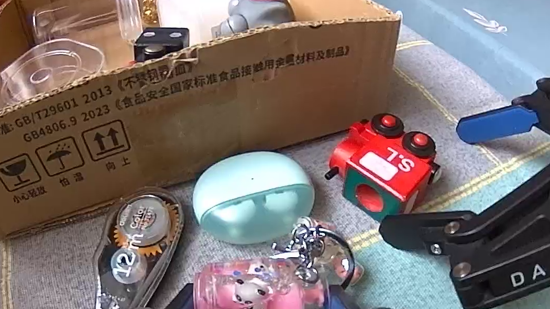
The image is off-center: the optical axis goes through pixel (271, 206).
1. In centimeters, what is the displacement from the camera's optical center to the correction tape? Use the axes x right, y up, z backward.
(-5.5, -1.9, -16.5)
2. Output the position of the red toy train relative to the camera: x, y, z in centimeters, axes x right, y up, z backward.
(5.5, 1.1, -16.9)
